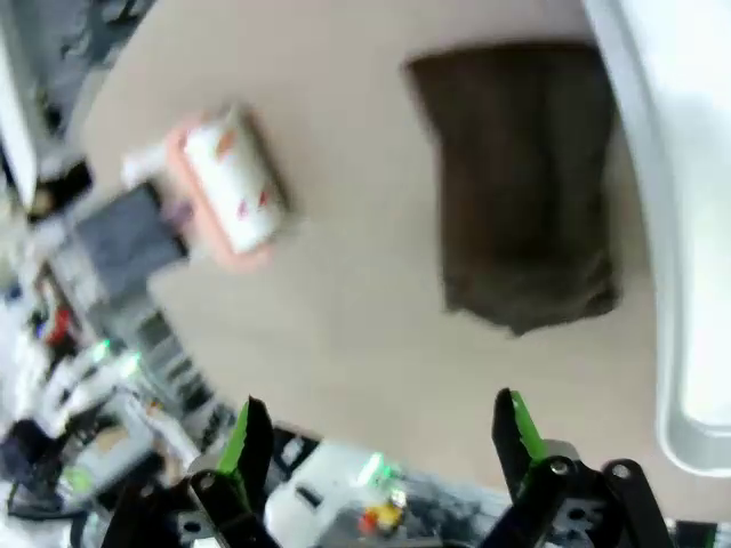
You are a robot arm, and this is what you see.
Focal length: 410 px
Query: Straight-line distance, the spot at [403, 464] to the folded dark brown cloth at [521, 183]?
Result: about 387 millimetres
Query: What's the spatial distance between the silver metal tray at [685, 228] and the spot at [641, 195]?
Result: about 31 millimetres
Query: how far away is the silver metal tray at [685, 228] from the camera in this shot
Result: about 171 millimetres
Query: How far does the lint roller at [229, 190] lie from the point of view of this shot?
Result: about 310 millimetres
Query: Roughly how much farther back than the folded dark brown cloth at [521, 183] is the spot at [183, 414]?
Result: about 1752 millimetres
